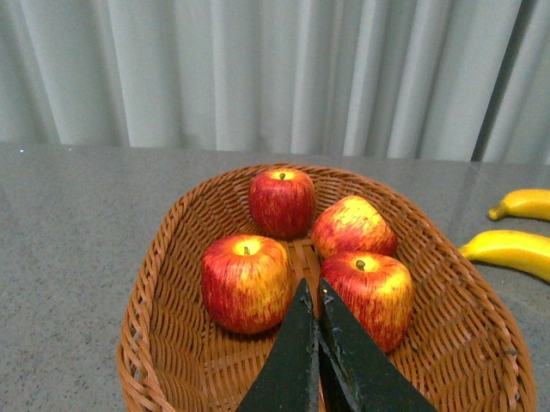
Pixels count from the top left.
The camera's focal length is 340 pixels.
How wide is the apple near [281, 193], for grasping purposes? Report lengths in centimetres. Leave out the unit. 6.8
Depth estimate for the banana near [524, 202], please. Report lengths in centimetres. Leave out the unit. 45.0
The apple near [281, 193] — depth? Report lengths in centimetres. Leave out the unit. 33.3
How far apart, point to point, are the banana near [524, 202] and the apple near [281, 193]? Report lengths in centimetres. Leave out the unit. 34.5
